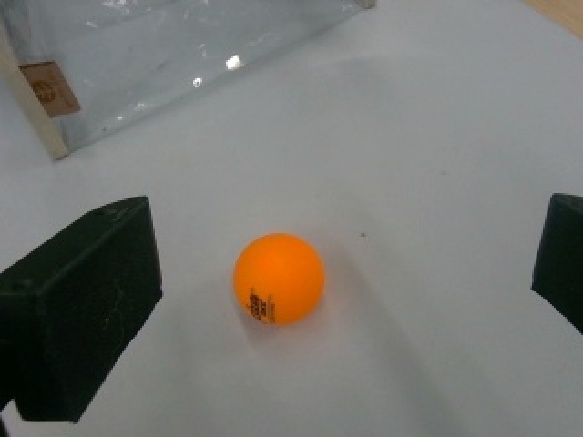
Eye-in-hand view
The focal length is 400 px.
**How far does the ball @ [281, 279] lie from the point of view of this shot? No need to be exact.**
Approximately 159 mm.

**Could you figure out which of pixel [443, 257] and pixel [265, 192] is farther away?**
My answer is pixel [265, 192].

**camera distance: pixel [265, 195] less than pixel [483, 237]? True or false?**
false

**Depth-wise, which is further back, pixel [305, 233] or pixel [19, 137]?**
Pixel [19, 137], it's more distant.

**Quick one: depth of pixel [476, 168]? No need to be exact.**
Around 215 mm.

**Distance, the ball @ [281, 279] to pixel [19, 137]? No need to be exact.**
Looks like 221 mm.

**Give an estimate of the distance between pixel [443, 257] and pixel [483, 237]. No need to be exact.**
Roughly 24 mm.

